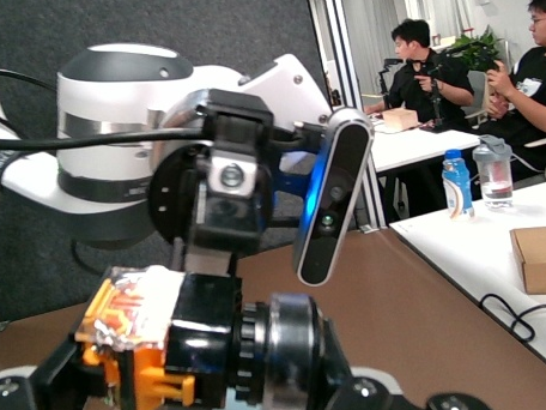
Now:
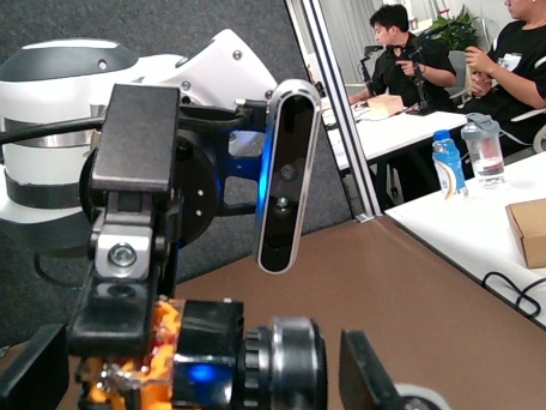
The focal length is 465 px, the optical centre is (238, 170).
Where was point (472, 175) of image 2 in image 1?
[480, 197]
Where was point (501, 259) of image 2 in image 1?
[500, 282]
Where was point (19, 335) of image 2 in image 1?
[20, 311]
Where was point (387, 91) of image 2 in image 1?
[403, 105]
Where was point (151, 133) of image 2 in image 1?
moved
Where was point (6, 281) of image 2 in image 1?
[12, 257]
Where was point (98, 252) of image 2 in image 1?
moved
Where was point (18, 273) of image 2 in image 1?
[24, 251]
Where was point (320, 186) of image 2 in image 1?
hidden
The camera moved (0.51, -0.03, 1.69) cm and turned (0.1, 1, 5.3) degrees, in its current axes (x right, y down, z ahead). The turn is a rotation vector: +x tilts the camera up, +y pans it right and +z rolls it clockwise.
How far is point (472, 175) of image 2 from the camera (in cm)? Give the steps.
Match in image 1: (480, 197)
Lens distortion: small
With the camera's turn undone = (480, 197) rotated by (-0.1, -1, -5.3) degrees = (471, 176)
Disparity in x = 471 - 472 = -1 px, too small to triangulate
Estimated depth: about 135.8 cm
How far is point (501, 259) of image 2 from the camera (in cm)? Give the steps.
Match in image 1: (500, 282)
Lens distortion: small
With the camera's turn undone = (500, 282) rotated by (-0.1, -1, -5.3) degrees = (499, 258)
Disparity in x = 499 - 501 = -2 px, too small to triangulate
Estimated depth: about 93.2 cm
